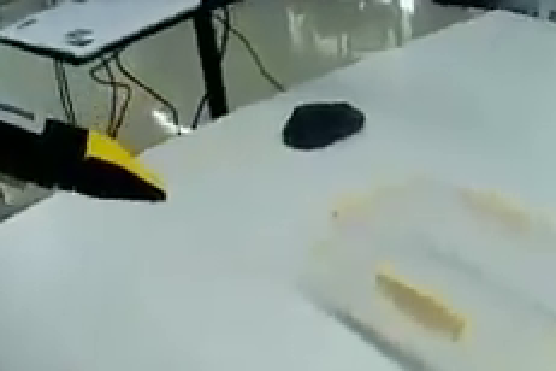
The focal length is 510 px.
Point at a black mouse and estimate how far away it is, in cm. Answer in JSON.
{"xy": [316, 126], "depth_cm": 56.3}
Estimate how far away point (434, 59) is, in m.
0.753
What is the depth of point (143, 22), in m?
0.620
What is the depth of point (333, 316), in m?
0.350
